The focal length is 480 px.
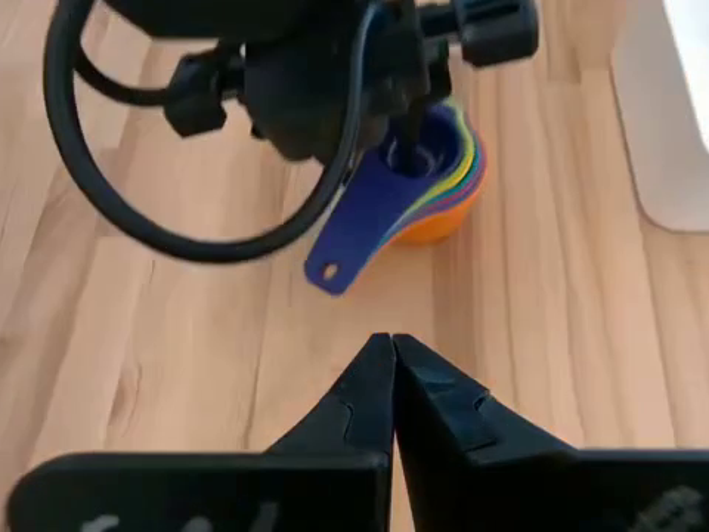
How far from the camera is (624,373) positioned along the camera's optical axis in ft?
0.986

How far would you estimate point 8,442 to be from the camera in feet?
0.977

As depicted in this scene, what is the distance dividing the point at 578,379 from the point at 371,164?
18.5 cm

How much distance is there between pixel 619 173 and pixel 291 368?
27.6 cm

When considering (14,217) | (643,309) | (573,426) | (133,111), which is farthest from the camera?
(133,111)

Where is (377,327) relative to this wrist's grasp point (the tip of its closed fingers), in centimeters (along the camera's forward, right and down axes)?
(20.8, 0.5, 2.1)

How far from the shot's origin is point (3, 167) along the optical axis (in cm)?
38.0

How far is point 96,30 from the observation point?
435mm

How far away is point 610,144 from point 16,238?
0.453 metres

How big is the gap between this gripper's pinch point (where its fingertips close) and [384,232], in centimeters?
16.9

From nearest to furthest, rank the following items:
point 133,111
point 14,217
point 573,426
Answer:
point 573,426, point 14,217, point 133,111

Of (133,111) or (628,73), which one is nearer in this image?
(628,73)

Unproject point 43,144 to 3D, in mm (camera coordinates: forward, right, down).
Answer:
(388, -253, -99)

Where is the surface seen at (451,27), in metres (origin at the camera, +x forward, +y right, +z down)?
(0.210, 0.042, -0.104)

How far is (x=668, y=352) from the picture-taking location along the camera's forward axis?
0.304 m

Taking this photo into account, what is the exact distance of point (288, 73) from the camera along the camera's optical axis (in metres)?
0.176

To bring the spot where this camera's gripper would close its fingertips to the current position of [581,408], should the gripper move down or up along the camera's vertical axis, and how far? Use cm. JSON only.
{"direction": "down", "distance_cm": 6.8}

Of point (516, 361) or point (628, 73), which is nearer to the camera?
point (516, 361)

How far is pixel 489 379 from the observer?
0.302 m

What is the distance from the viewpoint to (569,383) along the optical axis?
29.9cm

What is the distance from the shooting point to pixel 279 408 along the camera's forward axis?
300mm

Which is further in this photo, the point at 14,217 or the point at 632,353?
the point at 14,217

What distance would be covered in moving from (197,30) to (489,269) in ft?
0.804

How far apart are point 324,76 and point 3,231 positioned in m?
0.316

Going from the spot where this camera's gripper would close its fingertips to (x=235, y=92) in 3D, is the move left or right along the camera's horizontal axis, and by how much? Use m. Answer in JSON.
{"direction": "left", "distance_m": 0.068}

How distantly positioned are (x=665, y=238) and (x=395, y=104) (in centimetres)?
26.1

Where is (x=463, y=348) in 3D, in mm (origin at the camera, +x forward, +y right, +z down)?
(310, 70, 53)
